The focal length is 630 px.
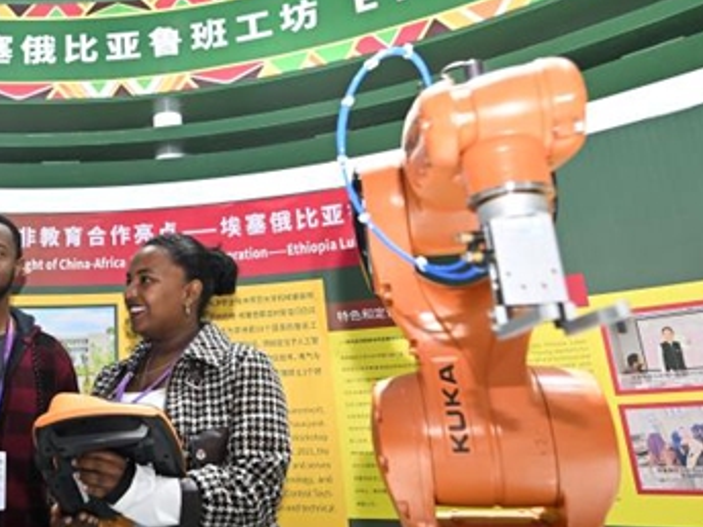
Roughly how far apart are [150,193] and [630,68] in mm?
1787

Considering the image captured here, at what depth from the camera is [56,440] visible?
3.98 ft

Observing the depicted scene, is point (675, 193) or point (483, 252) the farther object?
point (675, 193)

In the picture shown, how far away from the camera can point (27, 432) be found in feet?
5.82

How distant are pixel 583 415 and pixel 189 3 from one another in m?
2.66

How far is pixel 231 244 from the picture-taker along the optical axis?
8.51ft

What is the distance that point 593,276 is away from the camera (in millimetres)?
2300

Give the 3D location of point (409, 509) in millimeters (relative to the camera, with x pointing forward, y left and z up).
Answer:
(1055, -79, -403)

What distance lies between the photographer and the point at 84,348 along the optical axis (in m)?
2.50

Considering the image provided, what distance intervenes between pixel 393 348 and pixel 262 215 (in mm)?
752

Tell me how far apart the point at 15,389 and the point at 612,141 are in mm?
2098

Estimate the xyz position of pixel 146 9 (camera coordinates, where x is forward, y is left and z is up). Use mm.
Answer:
(2973, 1023, 1244)

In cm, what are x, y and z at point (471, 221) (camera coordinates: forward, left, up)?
(113, -17, 7)

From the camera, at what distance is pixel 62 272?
2.52 metres

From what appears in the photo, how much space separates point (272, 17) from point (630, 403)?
6.87 feet

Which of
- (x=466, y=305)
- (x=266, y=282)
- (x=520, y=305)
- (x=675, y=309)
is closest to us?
(x=520, y=305)

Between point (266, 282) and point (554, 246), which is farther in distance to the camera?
point (266, 282)

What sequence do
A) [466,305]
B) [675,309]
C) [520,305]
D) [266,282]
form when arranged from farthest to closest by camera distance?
[266,282] > [675,309] > [466,305] > [520,305]

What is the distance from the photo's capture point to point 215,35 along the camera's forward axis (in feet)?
9.60

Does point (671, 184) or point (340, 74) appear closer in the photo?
point (671, 184)

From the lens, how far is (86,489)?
130 cm

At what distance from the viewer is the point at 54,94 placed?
278 centimetres

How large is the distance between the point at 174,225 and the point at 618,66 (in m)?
1.67
